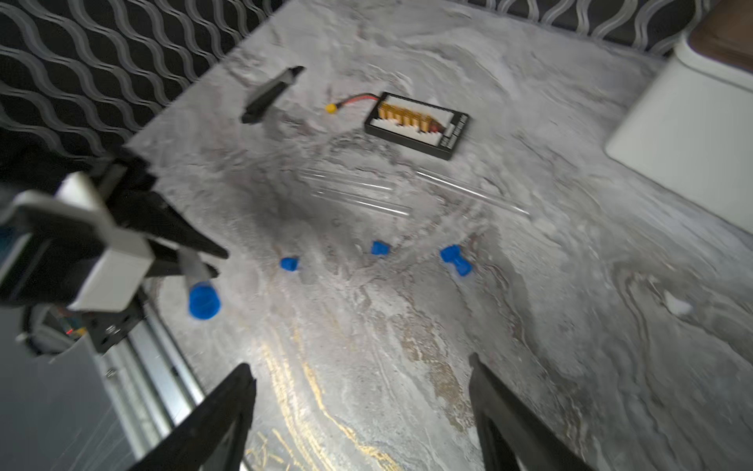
<question>Can you estimate how long the black connector board is?
(A) 22.5 in
(B) 44.9 in
(C) 11.3 in
(D) 5.7 in</question>
<answer>(D)</answer>
<question>What would you say the width of the black connector board is?
(A) 2.8 in
(B) 4.7 in</question>
<answer>(A)</answer>
<question>Which sits closer to the camera, the black connector board or the marble-patterned tabletop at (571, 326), in this frame?
(A) the black connector board
(B) the marble-patterned tabletop</question>
<answer>(B)</answer>
<question>Now find how far the marble-patterned tabletop is from the black connector board at (415, 124).
(A) 5.4 in
(B) 25.6 in
(C) 11.8 in</question>
<answer>(C)</answer>
